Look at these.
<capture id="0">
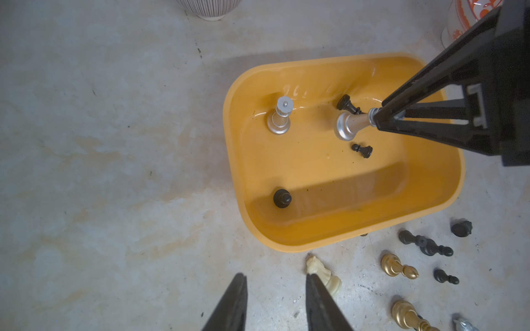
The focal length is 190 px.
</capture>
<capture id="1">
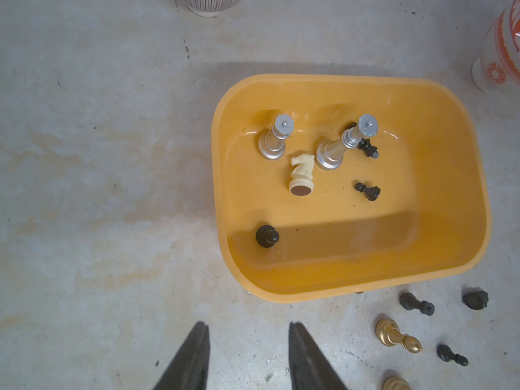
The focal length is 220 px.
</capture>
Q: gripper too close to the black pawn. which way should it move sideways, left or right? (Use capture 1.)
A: left
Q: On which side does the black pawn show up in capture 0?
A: right
